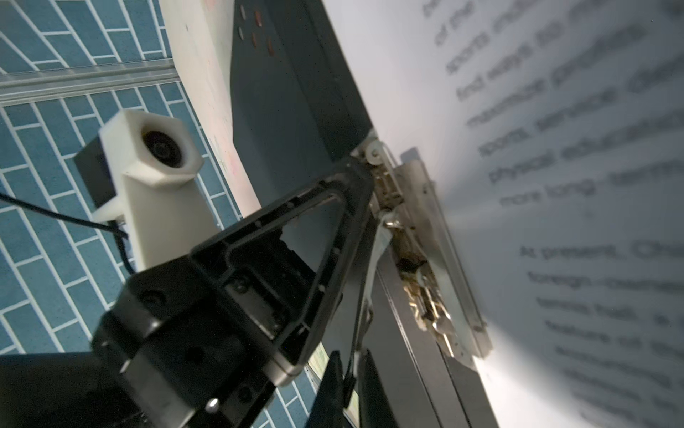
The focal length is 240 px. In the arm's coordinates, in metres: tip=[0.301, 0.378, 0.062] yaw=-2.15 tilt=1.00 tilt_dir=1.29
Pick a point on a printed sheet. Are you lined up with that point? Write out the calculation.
Printed sheet: at (555, 148)
Going straight down, the gripper lands at: (416, 304)
Offset right in the image ≈ 0.017 m
Offset up in the image ≈ 0.078 m
Image right, in the arm's axes = (cos(yaw), sin(yaw)) = (cos(-2.15), sin(-2.15)) = (-0.547, -0.837)
Image up, in the arm's axes = (-sin(yaw), cos(yaw)) = (0.837, -0.547)
Move = offset right × image right + offset up × image up = 0.017 × (-0.547, -0.837) + 0.078 × (0.837, -0.547) = (0.056, -0.057) m
Target = tip + move = (0.301, 0.378) + (0.056, -0.057) = (0.357, 0.321) m
Length of the move = √(0.056² + (-0.057)²) = 0.080 m
Lined up (within 0.02 m)? 0.080 ≥ 0.02, so no
